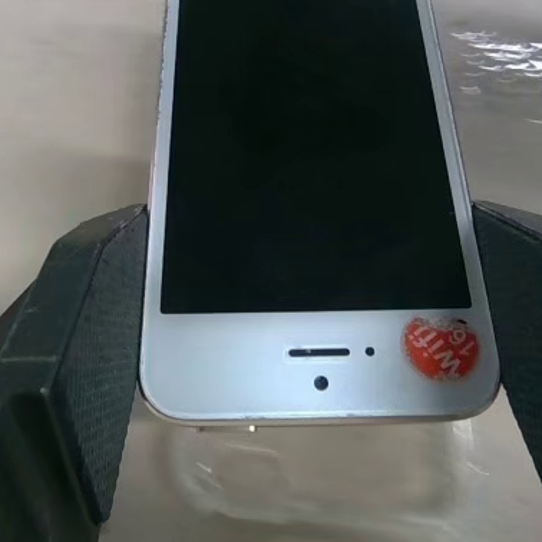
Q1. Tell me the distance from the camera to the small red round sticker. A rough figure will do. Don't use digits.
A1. nine centimetres

